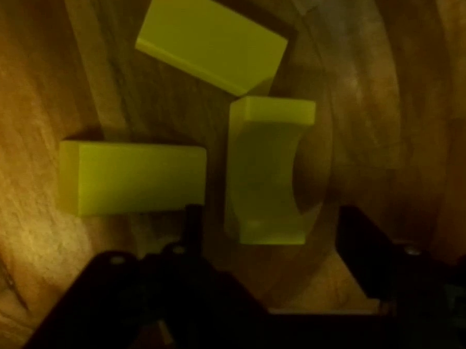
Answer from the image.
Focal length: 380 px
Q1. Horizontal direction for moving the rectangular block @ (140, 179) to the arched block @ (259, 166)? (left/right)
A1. right

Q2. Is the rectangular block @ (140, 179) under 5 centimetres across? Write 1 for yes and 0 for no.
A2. 1

